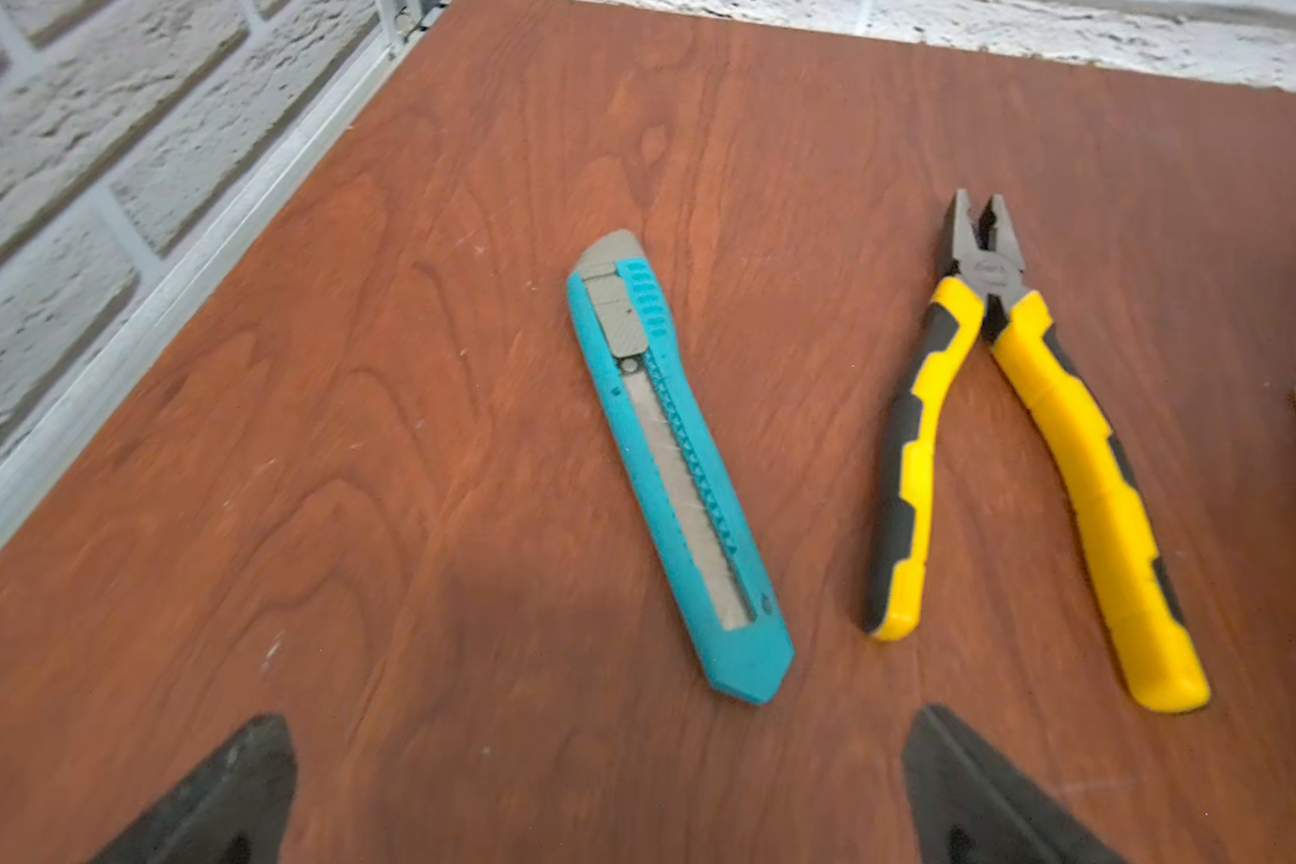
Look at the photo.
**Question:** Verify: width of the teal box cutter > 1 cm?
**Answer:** yes

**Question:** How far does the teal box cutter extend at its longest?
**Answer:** 15.3 cm

